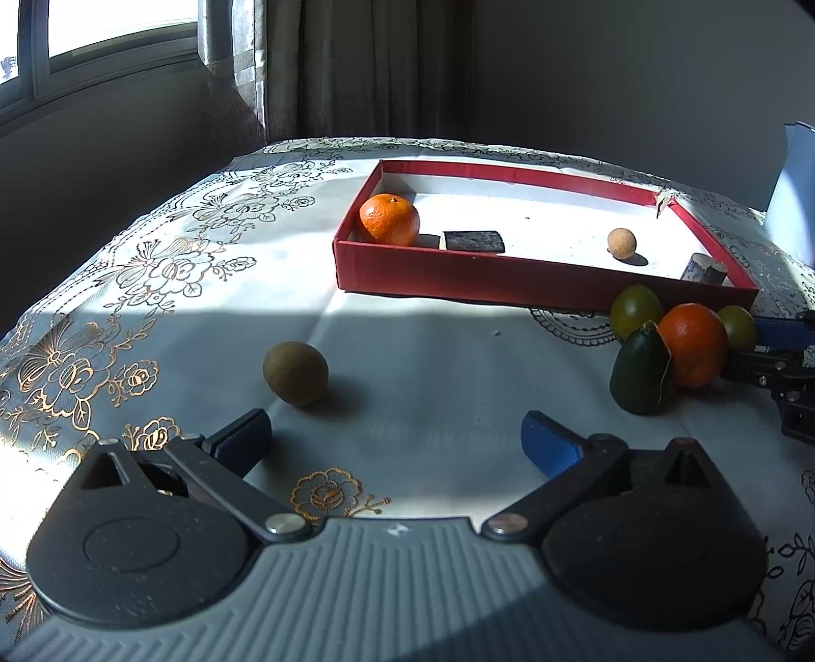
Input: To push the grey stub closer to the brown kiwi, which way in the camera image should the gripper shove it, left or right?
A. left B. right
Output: A
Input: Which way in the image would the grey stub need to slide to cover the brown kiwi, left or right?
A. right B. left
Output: B
